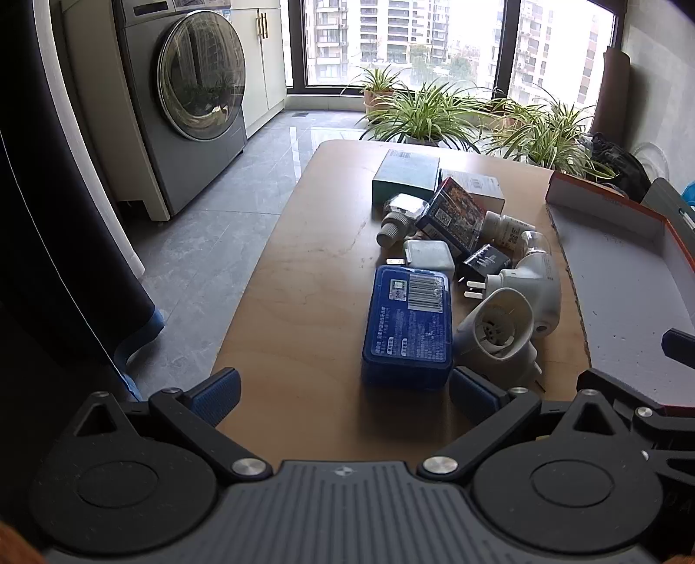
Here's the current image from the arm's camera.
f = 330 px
Operator: in the frame, does the white charger cube at pixel column 428, row 256 sit left or right of the washing machine at pixel column 191, row 96?
Robot: Right
Operator: With the gripper camera view in mind, would the blue flat case at pixel column 406, row 319 be wider than 0.1 m?
Robot: Nope
Operator: To end up at the teal box at pixel column 406, row 173, should the washing machine at pixel column 191, row 96 be nudged left or right?
Robot: Right
